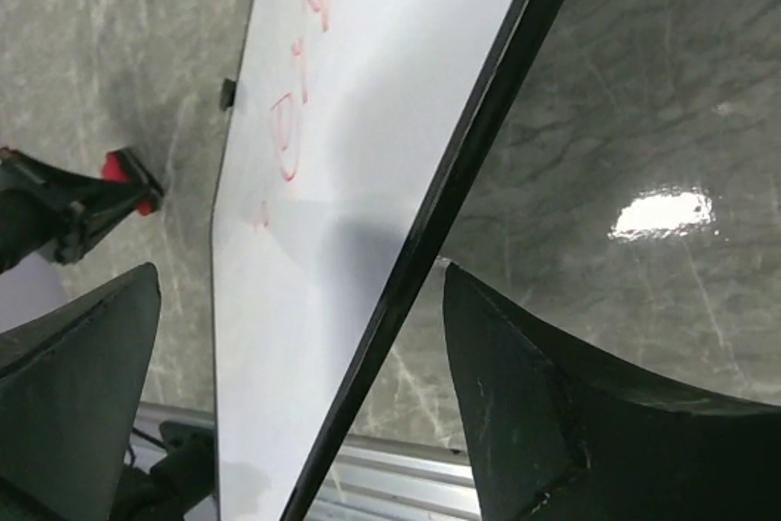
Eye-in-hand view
The marble near <621, 212> is positioned to the gripper's right.
The fingertips would come level with the marble near <621, 212> after a forward move of 4.0 in.
